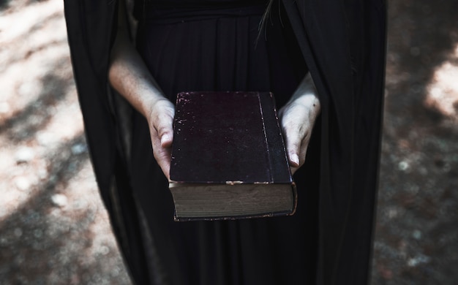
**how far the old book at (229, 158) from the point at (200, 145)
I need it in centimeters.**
4.8

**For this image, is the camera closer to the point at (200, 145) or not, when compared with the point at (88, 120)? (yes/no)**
yes

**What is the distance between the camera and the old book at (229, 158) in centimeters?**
104.6

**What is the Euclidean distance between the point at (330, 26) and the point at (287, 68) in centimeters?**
10.9

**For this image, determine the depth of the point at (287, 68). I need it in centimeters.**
124.9

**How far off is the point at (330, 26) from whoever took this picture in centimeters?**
117.3

